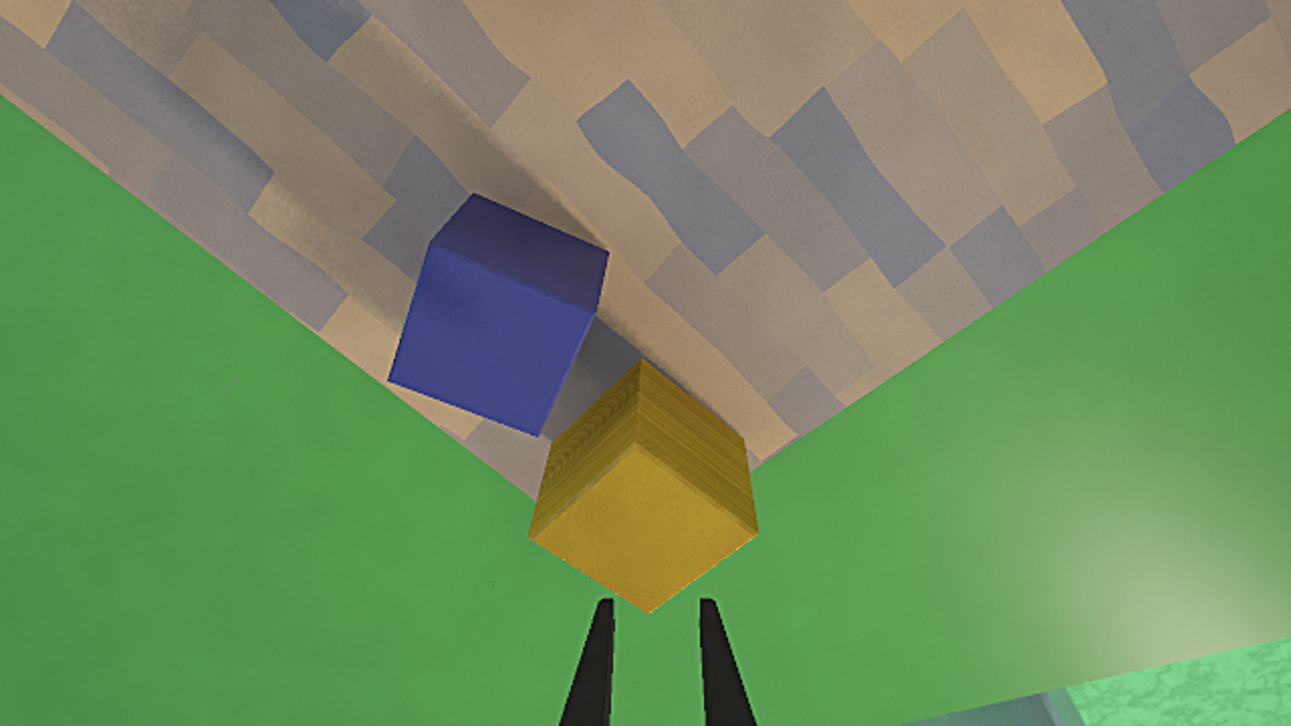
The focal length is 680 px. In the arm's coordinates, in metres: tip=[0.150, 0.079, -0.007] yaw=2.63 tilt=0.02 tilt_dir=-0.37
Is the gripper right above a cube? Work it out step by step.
Cube: pixel (646, 491)
Where the gripper would land: (658, 515)
Offset right in the image ≈ -0.003 m
Offset up in the image ≈ 0.007 m
Image right, in the arm's axes = (cos(yaw), sin(yaw)) = (cos(2.63), sin(2.63)) = (-0.872, 0.490)
Image up, in the arm's axes = (-sin(yaw), cos(yaw)) = (-0.490, -0.872)
Move = offset right × image right + offset up × image up = -0.003 × (-0.872, 0.490) + 0.007 × (-0.490, -0.872) = (-0.001, -0.008) m
New position = tip + move = (0.150, 0.079) + (-0.001, -0.008) = (0.149, 0.071) m
Distance to move = √((-0.001)² + (-0.008)²) = 0.008 m
Lined up (within 0.02 m)? 0.008 < 0.02, so yes
